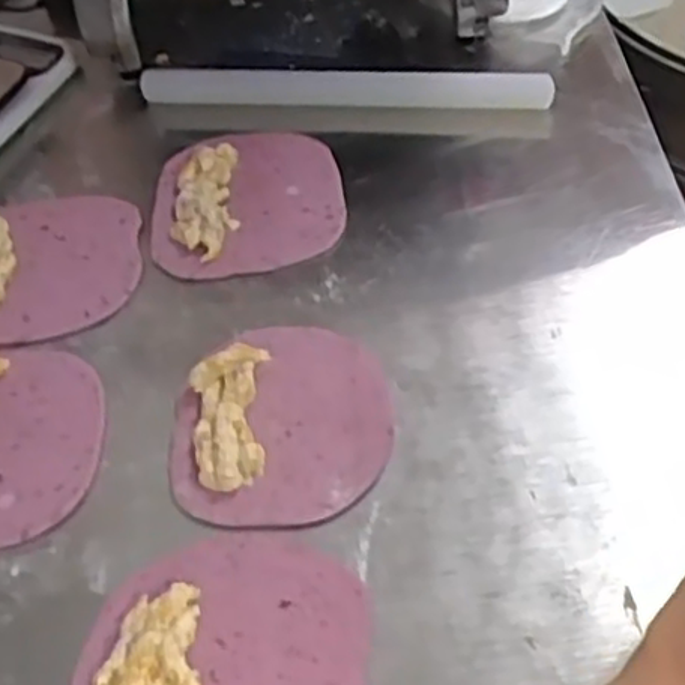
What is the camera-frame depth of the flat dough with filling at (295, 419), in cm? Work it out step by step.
Edges: (172, 431), (394, 431)
Actual size across the view: about 13.0 cm
Size in the image = 394 - 172 = 222 px
Focal length: about 940 px
Depth = focal length * actual size / size in the image = 940 * 13.0 / 222 = 55.0 cm
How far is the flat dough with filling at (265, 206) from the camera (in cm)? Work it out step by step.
Edges: (151, 215), (347, 215)
Actual size across the view: about 14.0 cm
Size in the image = 347 - 151 = 196 px
Depth = focal length * actual size / size in the image = 940 * 14.0 / 196 = 67.1 cm
